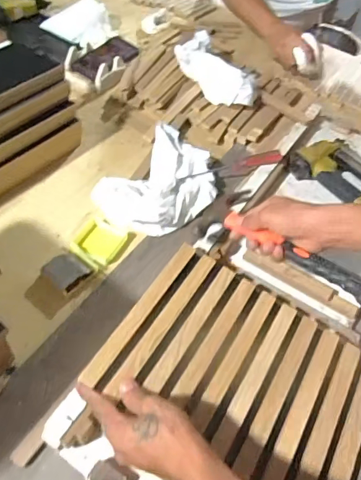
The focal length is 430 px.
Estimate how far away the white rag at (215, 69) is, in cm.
92.8
